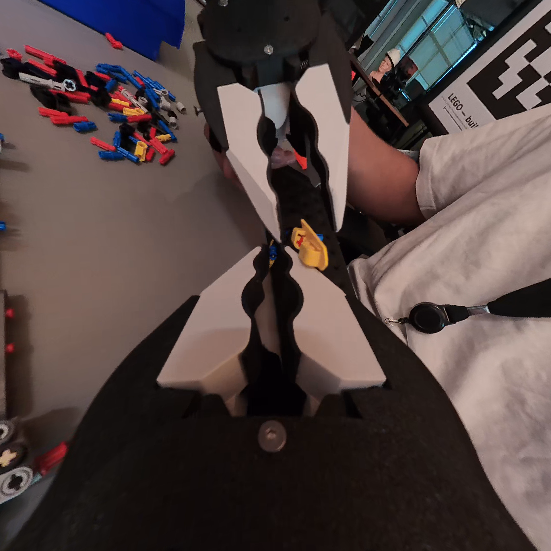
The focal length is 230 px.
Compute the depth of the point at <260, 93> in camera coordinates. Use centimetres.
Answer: roughly 16.0 cm
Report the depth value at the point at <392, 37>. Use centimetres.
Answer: roughly 489.7 cm
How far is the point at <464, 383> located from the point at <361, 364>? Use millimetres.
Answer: roughly 218 mm
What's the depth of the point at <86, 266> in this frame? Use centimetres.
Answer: roughly 13.4 cm
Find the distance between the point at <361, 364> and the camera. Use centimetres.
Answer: roughly 6.9 cm
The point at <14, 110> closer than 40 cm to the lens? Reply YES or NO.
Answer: YES
